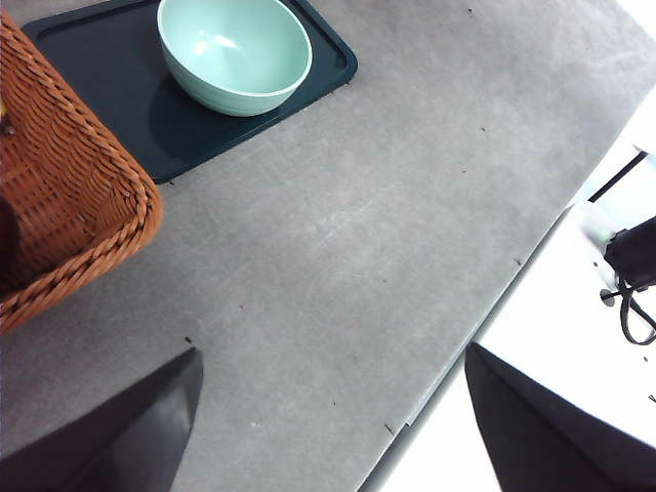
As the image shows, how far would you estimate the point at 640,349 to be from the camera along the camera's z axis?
1.577ft

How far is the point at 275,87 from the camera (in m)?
0.412

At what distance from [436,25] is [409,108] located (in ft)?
0.505

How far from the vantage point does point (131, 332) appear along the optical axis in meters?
0.308

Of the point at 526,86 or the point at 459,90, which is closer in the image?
the point at 459,90

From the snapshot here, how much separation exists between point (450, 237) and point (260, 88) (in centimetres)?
22.3

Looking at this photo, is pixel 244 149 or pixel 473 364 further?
pixel 244 149

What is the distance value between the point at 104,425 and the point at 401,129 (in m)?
0.438

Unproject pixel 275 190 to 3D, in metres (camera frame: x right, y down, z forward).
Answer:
(-0.051, -0.048, 0.393)

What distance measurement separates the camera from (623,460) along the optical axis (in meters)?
0.071

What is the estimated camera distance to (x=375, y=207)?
0.426m

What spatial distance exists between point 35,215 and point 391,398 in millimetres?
280

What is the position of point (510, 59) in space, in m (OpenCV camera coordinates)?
(0.227, -0.243, 0.607)

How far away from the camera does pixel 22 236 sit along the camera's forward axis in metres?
0.298

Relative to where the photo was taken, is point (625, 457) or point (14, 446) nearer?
point (625, 457)

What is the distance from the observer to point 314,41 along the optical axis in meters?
0.479

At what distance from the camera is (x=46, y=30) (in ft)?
1.199
